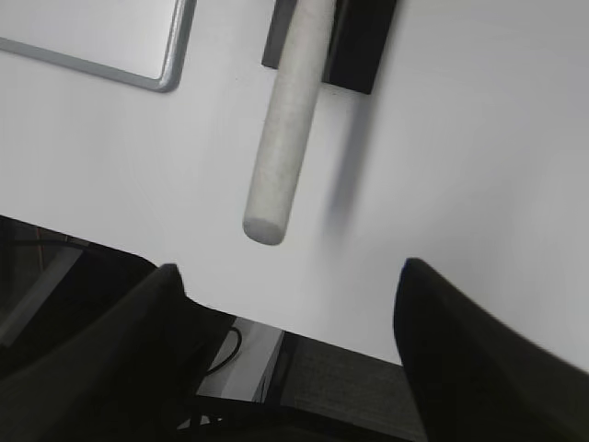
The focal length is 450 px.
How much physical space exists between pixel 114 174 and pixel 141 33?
0.327 ft

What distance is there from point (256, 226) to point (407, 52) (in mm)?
187

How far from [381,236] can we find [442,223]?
0.043 m

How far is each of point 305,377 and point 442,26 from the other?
1133 mm

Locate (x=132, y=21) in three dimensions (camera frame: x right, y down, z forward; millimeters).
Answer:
(-110, -123, 306)

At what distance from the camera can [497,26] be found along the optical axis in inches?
11.60

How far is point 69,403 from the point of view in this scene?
6.3 centimetres

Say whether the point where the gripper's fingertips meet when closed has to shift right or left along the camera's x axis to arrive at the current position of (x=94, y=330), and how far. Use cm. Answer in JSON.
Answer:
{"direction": "left", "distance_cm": 3.7}

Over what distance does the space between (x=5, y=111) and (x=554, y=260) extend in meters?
0.402

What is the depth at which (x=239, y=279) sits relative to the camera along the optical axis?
33.6cm

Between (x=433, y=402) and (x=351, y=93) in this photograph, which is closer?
(x=433, y=402)

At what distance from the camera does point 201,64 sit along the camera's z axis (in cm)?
31.3

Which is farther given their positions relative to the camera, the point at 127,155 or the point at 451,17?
the point at 127,155

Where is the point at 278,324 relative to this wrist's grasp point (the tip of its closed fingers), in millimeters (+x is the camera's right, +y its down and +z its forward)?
(-12, 65, 219)

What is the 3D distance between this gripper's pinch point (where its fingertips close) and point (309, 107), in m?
0.085

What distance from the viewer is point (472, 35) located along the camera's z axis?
0.297 meters

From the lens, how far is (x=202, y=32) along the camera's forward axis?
31.0 cm

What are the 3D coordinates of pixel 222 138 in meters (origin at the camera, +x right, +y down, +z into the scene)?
(-0.052, -0.046, 0.319)

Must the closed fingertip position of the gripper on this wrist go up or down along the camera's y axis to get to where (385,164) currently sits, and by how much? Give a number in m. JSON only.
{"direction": "up", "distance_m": 0.053}

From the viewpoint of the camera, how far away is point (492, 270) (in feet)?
1.052

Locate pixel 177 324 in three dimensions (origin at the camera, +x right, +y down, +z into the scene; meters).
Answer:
(-0.029, 0.029, 0.111)

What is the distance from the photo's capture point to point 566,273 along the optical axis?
318 mm

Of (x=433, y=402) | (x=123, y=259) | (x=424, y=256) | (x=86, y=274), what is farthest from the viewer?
(x=86, y=274)

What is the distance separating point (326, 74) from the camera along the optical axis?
0.997 feet

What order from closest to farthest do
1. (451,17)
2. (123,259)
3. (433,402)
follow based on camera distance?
1. (433,402)
2. (451,17)
3. (123,259)

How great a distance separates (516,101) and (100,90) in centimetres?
28.4

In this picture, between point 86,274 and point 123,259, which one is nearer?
point 123,259
